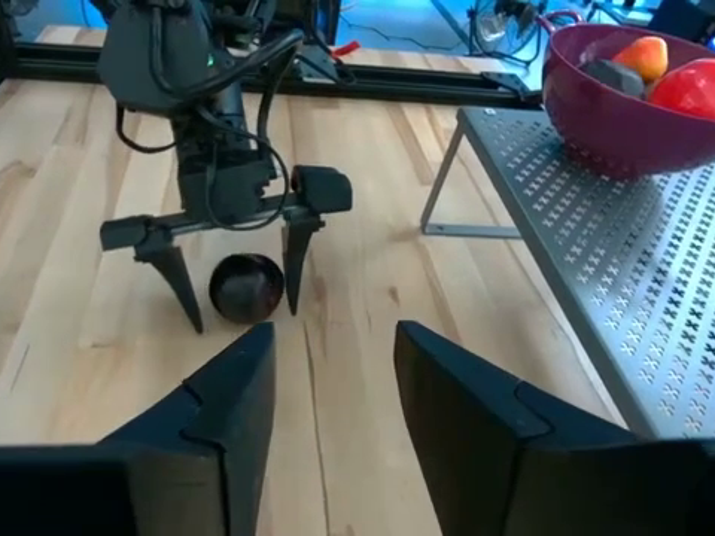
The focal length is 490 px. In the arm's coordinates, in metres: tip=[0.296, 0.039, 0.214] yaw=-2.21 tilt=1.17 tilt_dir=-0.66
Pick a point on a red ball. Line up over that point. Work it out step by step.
Red ball: at (705, 87)
Spot straight below the gripper: below the picture
Offset right in the picture ≈ 0.237 m
Offset up in the picture ≈ 0.218 m
Picture right, in the arm's axes = (cos(yaw), sin(yaw)) = (cos(-2.21), sin(-2.21)) = (-0.597, -0.803)
Picture up, in the arm's axes = (-sin(yaw), cos(yaw)) = (0.803, -0.597)
Move = offset right · picture right + offset up · picture up = 0.237 · (-0.597, -0.803) + 0.218 · (0.803, -0.597) = (0.034, -0.320) m
Target = tip + move = (0.296, 0.039) + (0.034, -0.320) = (0.330, -0.281) m
Distance to move = √(0.034² + (-0.320)²) = 0.322 m
Lined up before moving (within 0.02 m)? 0.322 ≥ 0.02, so no
